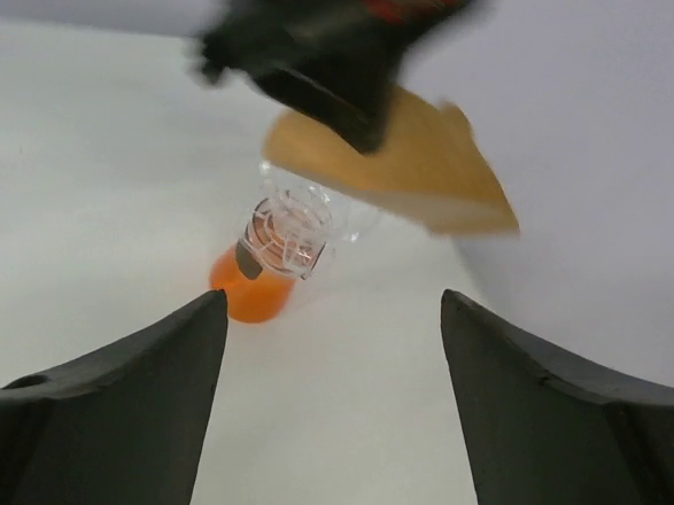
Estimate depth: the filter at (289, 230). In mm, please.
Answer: about 371 mm
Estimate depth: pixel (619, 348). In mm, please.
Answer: about 541 mm
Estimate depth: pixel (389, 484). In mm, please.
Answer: about 462 mm
